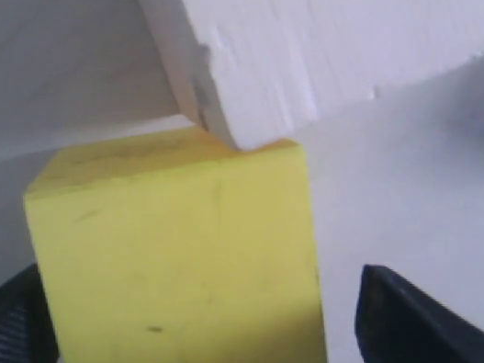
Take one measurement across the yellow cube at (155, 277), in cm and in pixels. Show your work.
True size ≈ 5.8 cm
Edges: (45, 295), (316, 251)
Size in pixels = √((316 − 45)² + (295 − 251)²) = 275 px
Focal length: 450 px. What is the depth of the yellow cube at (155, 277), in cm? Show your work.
Depth = focal length × true size ÷ size in pixels = 450 × 5.8 ÷ 275 = 9.5 cm
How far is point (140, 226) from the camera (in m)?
0.092
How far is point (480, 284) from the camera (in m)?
0.187
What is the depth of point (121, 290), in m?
0.094
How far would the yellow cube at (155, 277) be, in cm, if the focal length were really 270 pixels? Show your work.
Depth = focal length × true size ÷ size in pixels = 270 × 5.8 ÷ 275 = 5.7 cm
